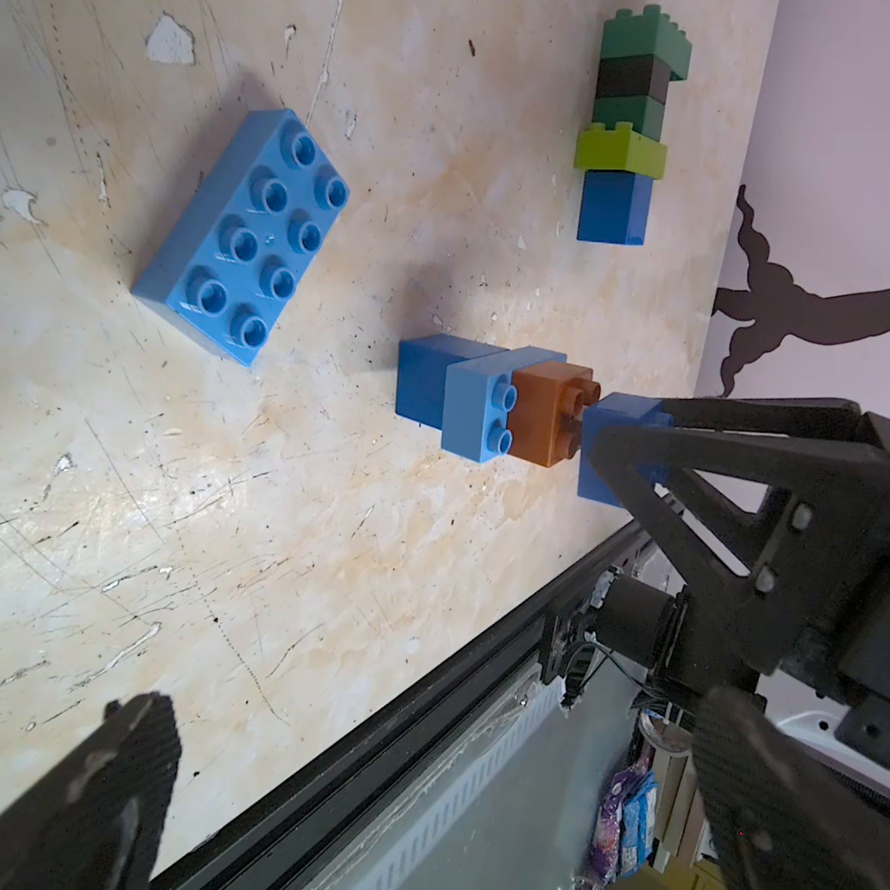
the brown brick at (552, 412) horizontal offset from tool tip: 0.04 m right
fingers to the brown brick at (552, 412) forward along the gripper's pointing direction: 0.12 m
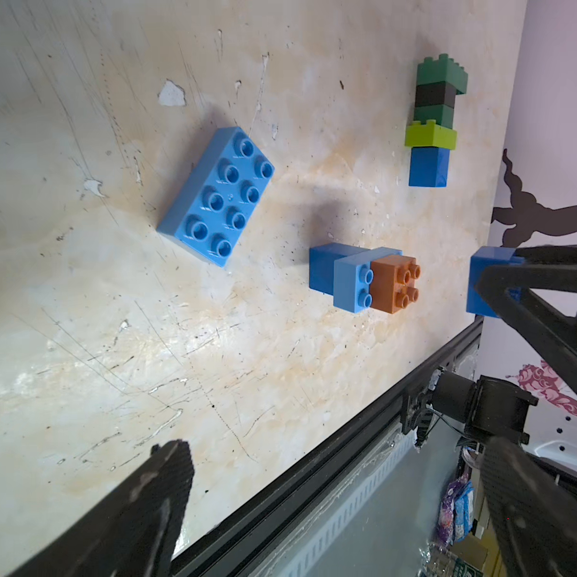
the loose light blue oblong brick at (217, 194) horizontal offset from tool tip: 0.06 m left
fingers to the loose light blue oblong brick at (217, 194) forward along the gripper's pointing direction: 0.10 m
